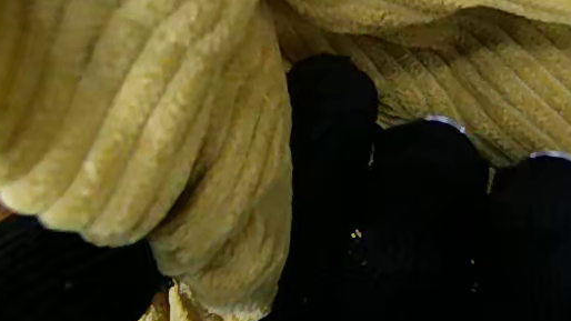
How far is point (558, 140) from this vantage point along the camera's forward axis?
0.341ft

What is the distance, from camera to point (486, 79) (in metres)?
0.105

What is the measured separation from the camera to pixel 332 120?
10.2cm

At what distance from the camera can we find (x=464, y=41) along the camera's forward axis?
0.337 feet

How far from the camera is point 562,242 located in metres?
0.094
